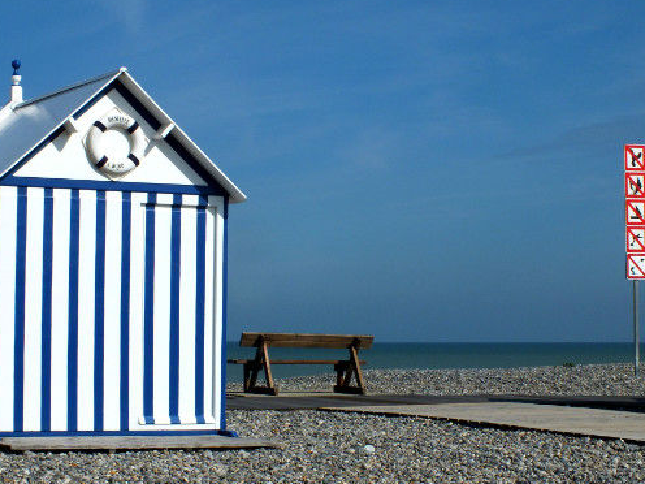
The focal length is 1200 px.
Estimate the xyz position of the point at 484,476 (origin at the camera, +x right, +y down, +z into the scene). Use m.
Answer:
(1.05, 1.53, 7.77)

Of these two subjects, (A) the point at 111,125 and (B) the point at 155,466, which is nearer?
(B) the point at 155,466

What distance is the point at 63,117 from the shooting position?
948 centimetres

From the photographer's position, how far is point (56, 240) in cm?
937

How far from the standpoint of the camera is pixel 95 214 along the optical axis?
31.2 ft

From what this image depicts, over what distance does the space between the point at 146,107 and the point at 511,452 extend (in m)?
4.01

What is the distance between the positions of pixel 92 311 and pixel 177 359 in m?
0.80

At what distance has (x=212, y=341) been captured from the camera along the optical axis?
32.2 feet

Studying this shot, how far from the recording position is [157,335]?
9.63 metres

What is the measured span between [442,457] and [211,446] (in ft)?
5.64

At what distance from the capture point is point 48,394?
929cm

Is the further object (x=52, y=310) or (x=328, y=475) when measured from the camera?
(x=52, y=310)

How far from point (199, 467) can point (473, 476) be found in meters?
1.82

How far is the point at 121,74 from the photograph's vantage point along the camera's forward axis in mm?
9657

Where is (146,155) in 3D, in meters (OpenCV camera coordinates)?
(-1.44, -0.71, 9.77)

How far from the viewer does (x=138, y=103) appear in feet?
32.2

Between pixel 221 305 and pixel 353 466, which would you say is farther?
pixel 221 305

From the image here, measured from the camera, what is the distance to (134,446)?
8.76 metres

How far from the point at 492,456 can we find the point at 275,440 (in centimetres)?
192

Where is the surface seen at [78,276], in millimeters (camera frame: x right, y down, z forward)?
(-1924, 272, 9413)

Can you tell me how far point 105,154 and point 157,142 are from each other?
19.1 inches
